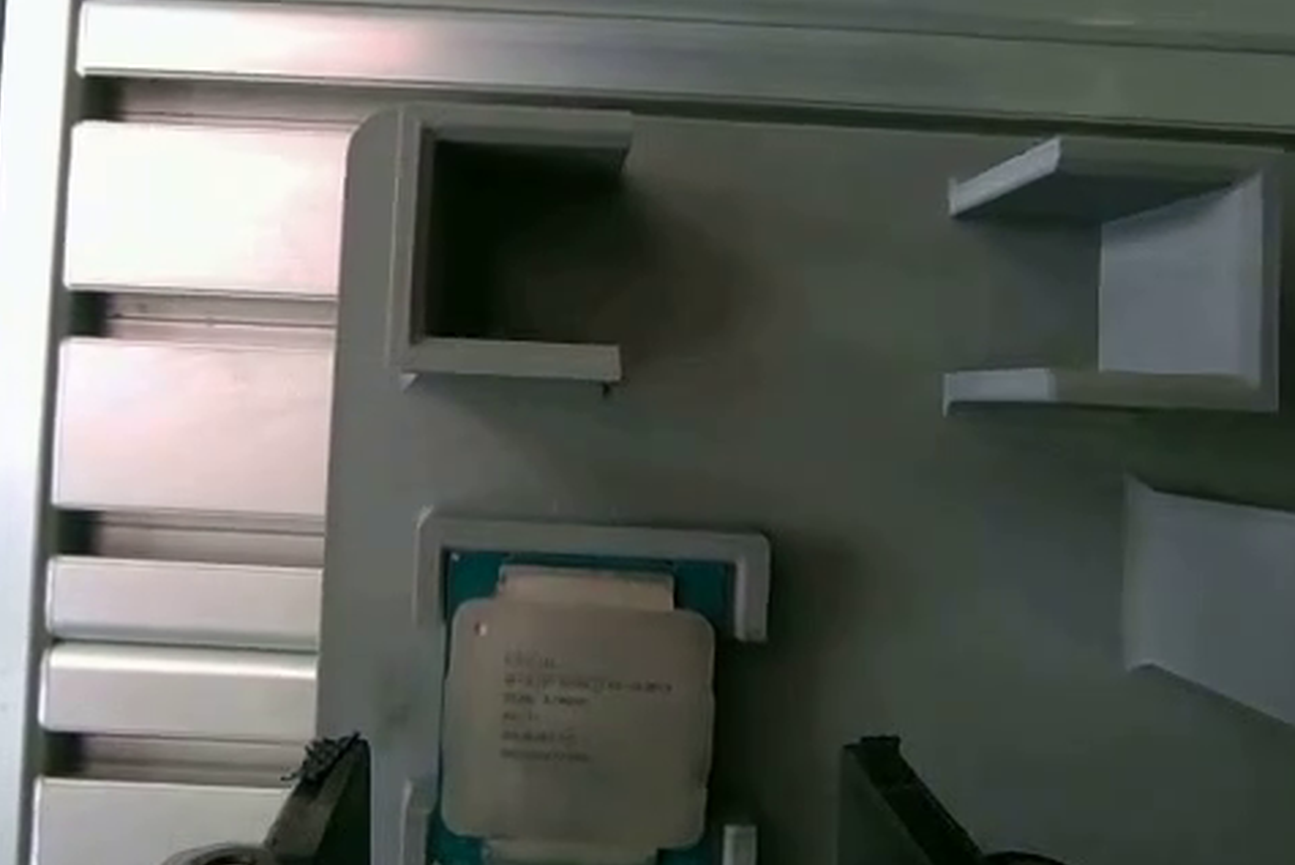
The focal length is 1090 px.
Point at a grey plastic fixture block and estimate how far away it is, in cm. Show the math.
Position in the image: (1181, 219)
Edges: (1110, 403), (1113, 142)
Span in pixels = sqrt((1113 - 1110)**2 + (403 - 142)**2) = 261 px
Physical span ~ 3.8 cm
Depth = focal length * physical span / span in pixels = 1090 * 3.8 / 261 = 15.9 cm
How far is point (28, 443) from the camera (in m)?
0.196
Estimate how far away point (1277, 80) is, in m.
0.199
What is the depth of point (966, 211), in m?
0.187
